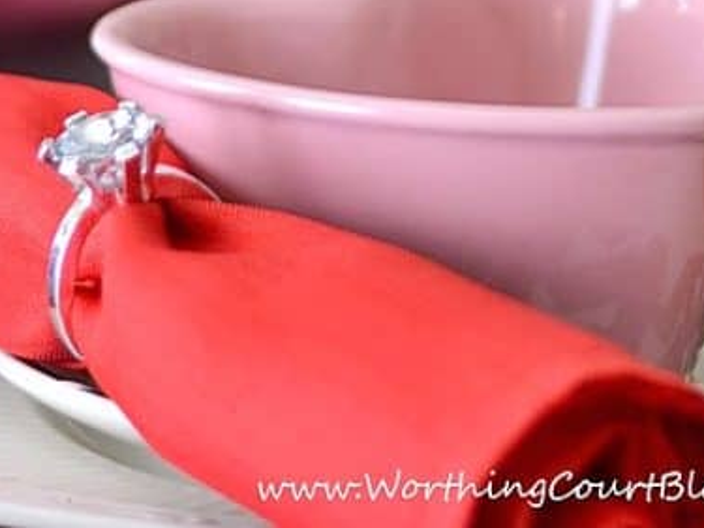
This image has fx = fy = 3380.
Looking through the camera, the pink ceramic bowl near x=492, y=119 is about 25 inches away.
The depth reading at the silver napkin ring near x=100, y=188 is 25 inches.
